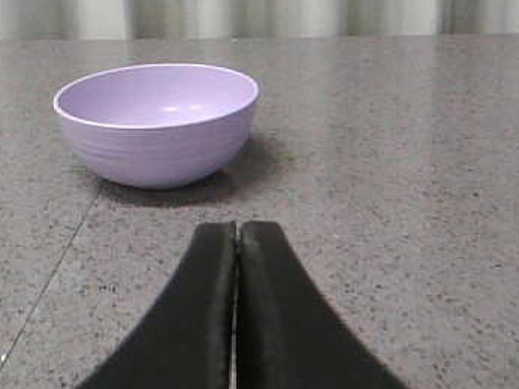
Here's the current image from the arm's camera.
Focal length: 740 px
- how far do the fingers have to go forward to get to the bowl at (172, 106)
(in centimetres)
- around 40.1 centimetres
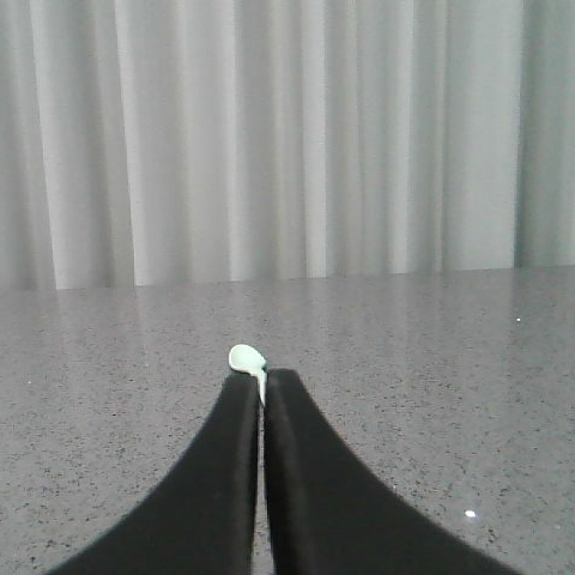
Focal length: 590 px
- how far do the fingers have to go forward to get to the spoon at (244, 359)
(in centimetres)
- around 36.3 centimetres
